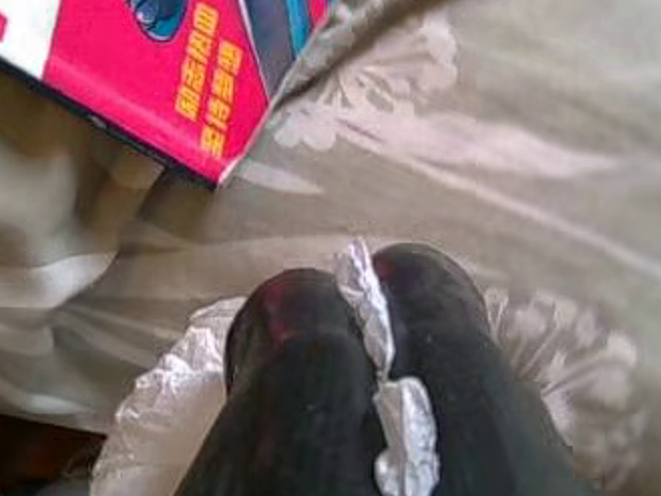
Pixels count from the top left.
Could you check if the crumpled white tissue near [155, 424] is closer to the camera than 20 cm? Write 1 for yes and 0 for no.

1

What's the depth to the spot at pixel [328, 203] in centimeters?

23.3

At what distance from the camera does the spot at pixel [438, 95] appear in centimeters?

23.2

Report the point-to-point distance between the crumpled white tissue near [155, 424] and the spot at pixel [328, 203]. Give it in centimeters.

12.4

